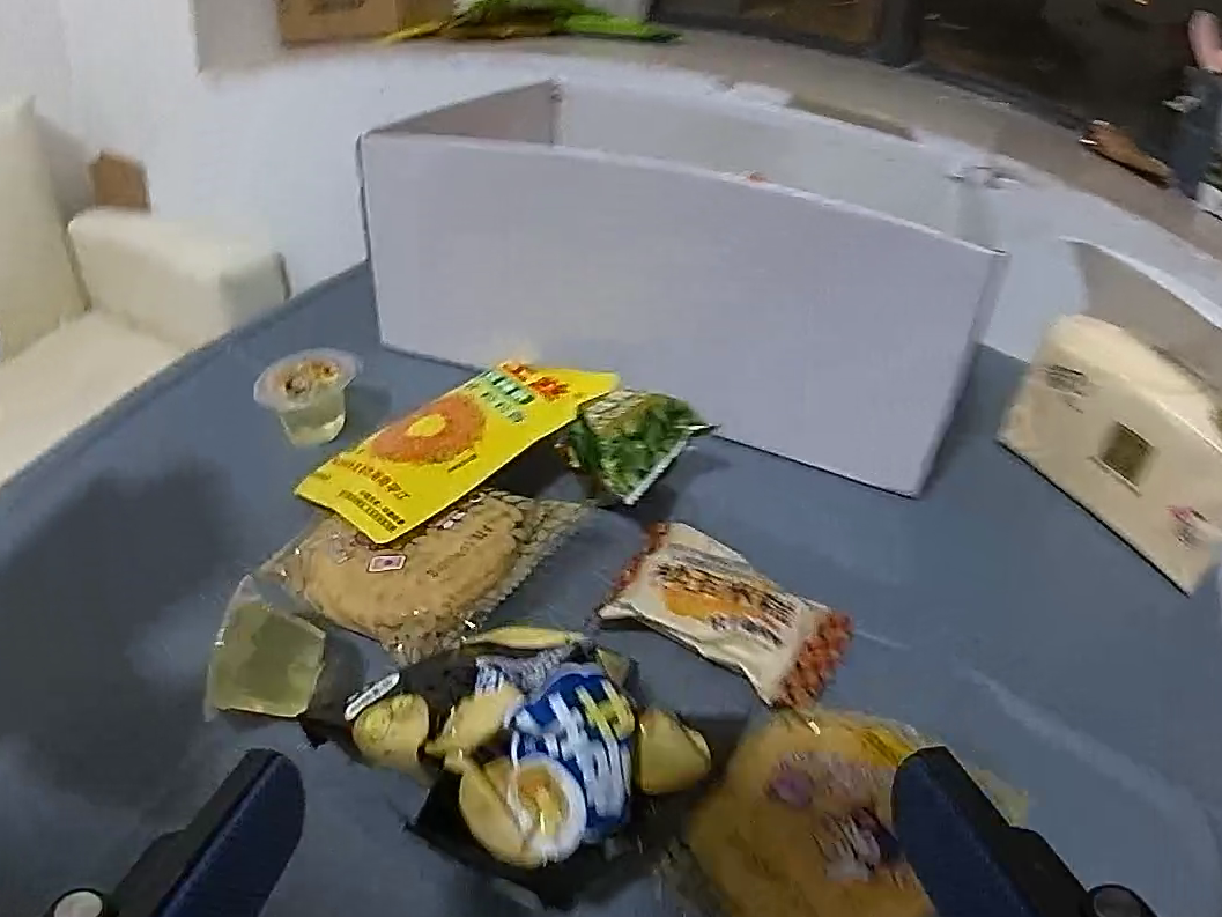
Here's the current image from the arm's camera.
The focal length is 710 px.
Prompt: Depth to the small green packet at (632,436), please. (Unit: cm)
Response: Roughly 26.0 cm.

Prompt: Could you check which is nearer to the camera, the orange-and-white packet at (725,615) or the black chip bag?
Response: The black chip bag.

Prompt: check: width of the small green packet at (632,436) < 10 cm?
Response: Yes.

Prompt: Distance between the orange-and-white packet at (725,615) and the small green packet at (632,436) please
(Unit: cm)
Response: Roughly 7.7 cm.

